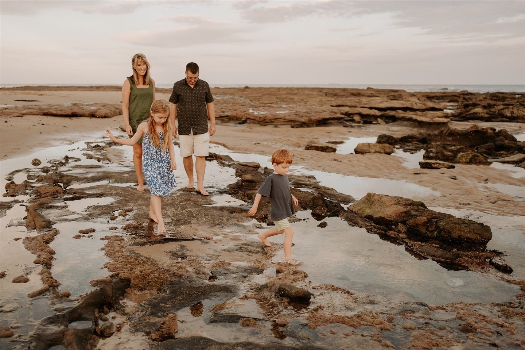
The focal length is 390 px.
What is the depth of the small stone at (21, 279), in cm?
342.0
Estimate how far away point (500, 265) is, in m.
4.355
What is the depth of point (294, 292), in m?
3.434
